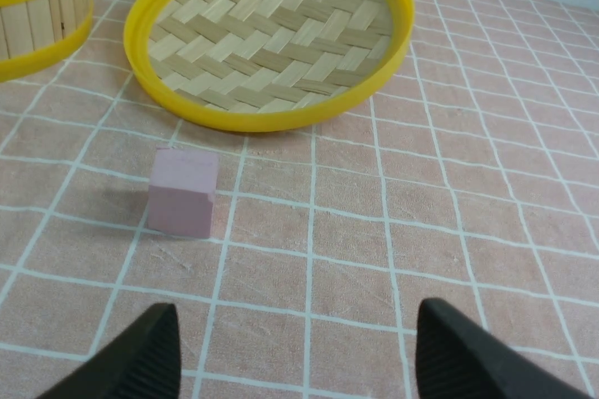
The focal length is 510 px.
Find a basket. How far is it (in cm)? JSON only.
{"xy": [256, 64], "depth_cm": 40.2}
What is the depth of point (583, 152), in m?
0.417
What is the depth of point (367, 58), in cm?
36.6
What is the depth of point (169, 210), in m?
0.275
